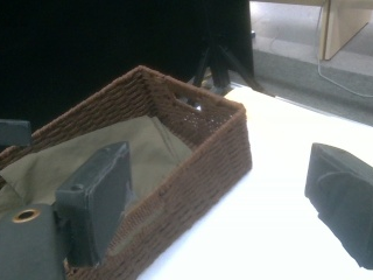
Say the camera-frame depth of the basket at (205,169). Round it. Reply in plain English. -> I'd estimate 32 centimetres.
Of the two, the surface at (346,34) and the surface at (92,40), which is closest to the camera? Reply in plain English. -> Pretty sure it's the surface at (92,40).
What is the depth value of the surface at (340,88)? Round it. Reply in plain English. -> 142 centimetres, roughly.
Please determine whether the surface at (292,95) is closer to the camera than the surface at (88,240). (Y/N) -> N
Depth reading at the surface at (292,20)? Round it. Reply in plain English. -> Around 212 centimetres.
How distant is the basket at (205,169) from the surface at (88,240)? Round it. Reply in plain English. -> The distance is about 26 centimetres.
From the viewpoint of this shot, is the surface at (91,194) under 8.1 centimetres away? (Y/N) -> Y
